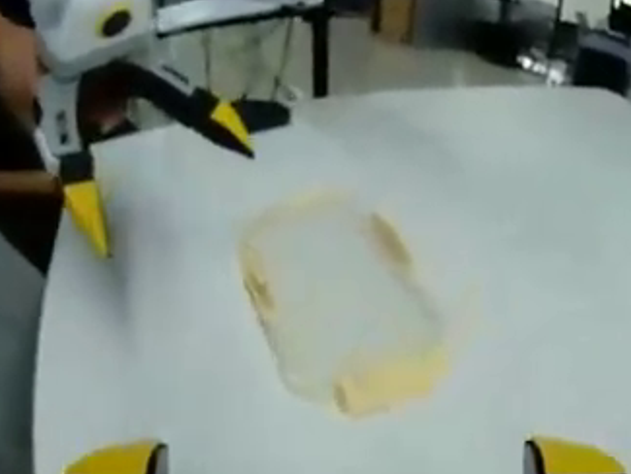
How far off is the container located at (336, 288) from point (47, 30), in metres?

0.27 metres

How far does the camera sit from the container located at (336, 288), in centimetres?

29 centimetres

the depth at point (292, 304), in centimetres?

28 centimetres

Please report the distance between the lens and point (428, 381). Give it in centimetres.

22 centimetres

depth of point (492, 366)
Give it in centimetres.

23 centimetres

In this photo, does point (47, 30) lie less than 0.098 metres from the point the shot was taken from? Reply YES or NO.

NO

